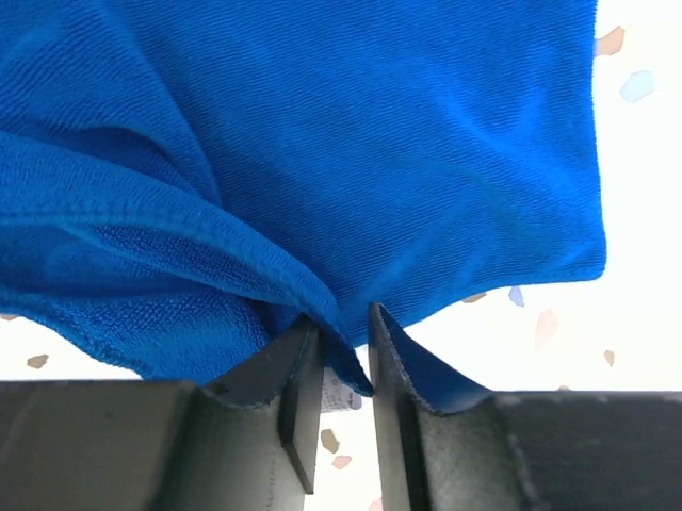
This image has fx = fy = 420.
camera-to-pixel (253,393) distance (cm):
7.1
distance between pixel (253,393) and pixel (223,168) (cm):
10.0
pixel (127,361) z-depth (cm):
13.5
measured depth of pixel (567,163) (cm):
15.2
pixel (427,131) distance from viewpoint (cm):
14.6
